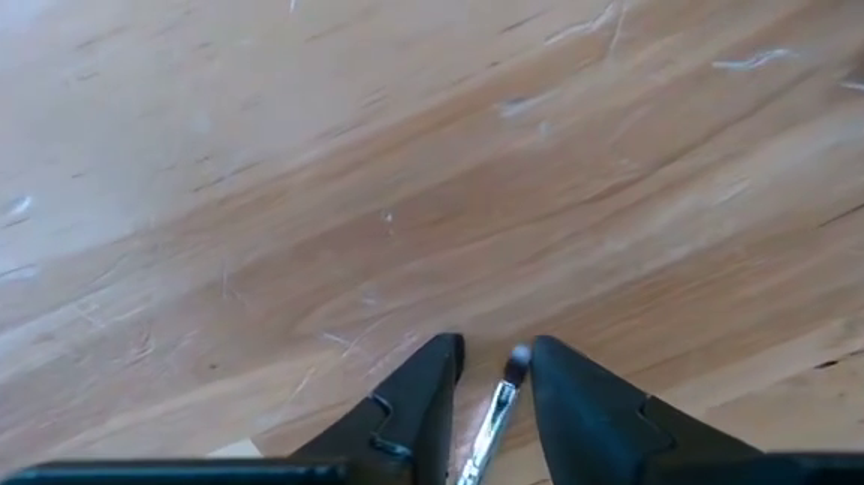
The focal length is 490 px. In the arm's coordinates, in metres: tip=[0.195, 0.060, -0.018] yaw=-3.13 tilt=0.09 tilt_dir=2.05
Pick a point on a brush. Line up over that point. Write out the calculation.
Brush: at (491, 427)
Spot straight below the gripper: (497, 342)
Offset right in the picture ~ -0.001 m
Offset up in the picture ~ -0.022 m
Picture right, in the arm's axes = (cos(yaw), sin(yaw)) = (cos(-3.13), sin(-3.13)) = (-1.000, -0.012)
Picture up, in the arm's axes = (-sin(yaw), cos(yaw)) = (0.012, -1.000)
Move = offset right * picture right + offset up * picture up = -0.001 * (-1.000, -0.012) + (-0.022) * (0.012, -1.000) = (0.001, 0.022) m
Target = tip + move = (0.195, 0.060) + (0.001, 0.022) = (0.196, 0.082) m
Length of the move = sqrt(0.001**2 + 0.022**2) = 0.022 m
Lined up to begin with (within 0.02 m)? 0.022 >= 0.02, so no
